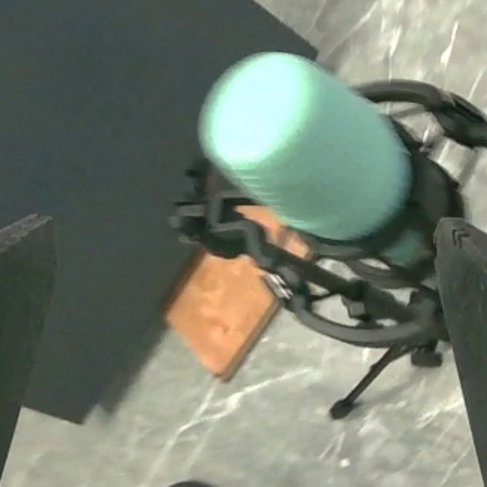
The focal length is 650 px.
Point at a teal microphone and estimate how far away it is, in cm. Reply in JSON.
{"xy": [297, 137], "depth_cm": 17.0}
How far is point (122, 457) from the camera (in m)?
0.629
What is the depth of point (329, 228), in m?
0.196
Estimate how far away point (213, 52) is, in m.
0.598
